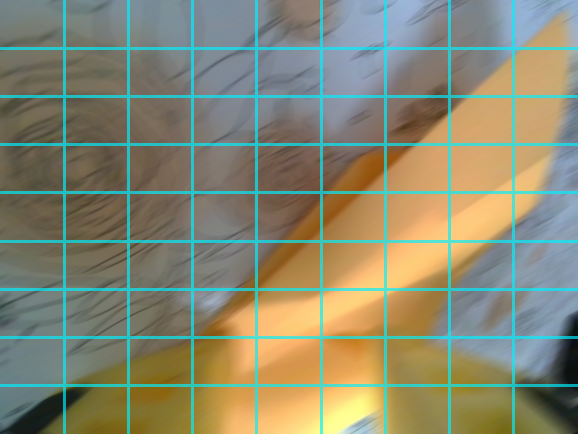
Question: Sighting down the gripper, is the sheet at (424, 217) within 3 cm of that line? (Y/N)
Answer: N

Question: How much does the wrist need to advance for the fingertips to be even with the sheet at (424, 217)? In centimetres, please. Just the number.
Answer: 3.6

